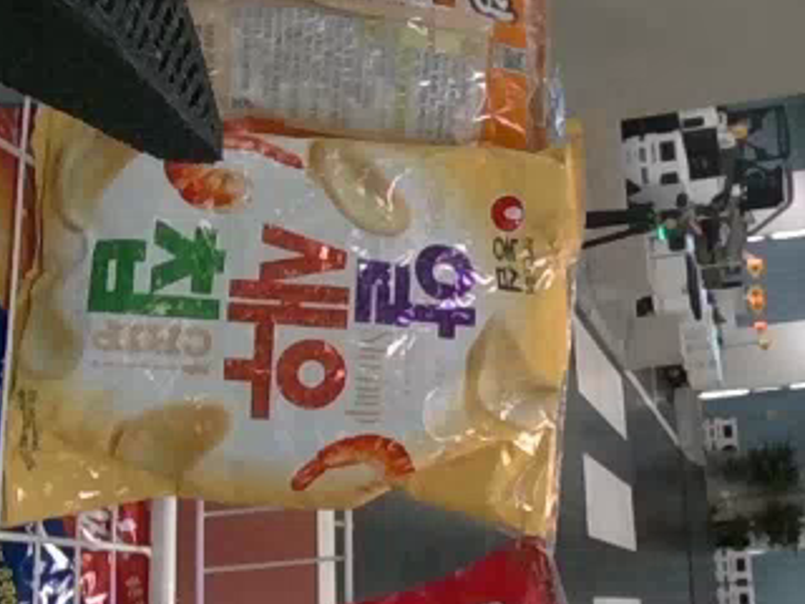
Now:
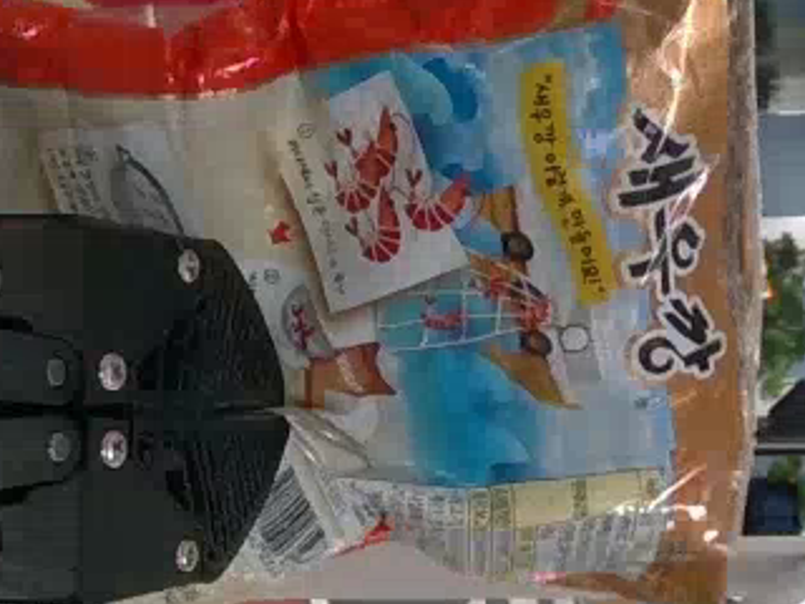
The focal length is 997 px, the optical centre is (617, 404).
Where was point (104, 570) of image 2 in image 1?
out of view
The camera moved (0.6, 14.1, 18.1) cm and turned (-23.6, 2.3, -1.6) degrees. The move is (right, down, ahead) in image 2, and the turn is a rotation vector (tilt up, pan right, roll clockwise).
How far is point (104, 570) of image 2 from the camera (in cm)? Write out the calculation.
Same point in image 1: out of view, so can't triangulate
Estimated depth ≈ 13.3 cm
